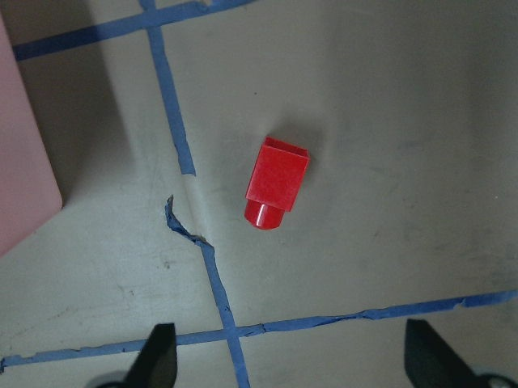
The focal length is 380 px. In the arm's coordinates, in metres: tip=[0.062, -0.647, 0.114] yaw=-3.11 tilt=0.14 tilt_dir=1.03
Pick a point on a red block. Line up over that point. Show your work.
Red block: pixel (281, 163)
Going straight down, the gripper lands at: (289, 235)
Offset right in the picture ≈ -0.004 m
Offset up in the picture ≈ 0.058 m
Picture right, in the arm's axes = (cos(yaw), sin(yaw)) = (cos(-3.11), sin(-3.11)) = (-1.000, -0.032)
Picture up, in the arm's axes = (-sin(yaw), cos(yaw)) = (0.032, -1.000)
Move = offset right × picture right + offset up × picture up = -0.004 × (-1.000, -0.032) + 0.058 × (0.032, -1.000) = (0.006, -0.058) m
Goal = tip + move = (0.062, -0.647) + (0.006, -0.058) = (0.068, -0.705) m
Length of the move = √(0.006² + (-0.058)²) = 0.058 m
Lined up before moving (within 0.02 m)? 0.058 ≥ 0.02, so no
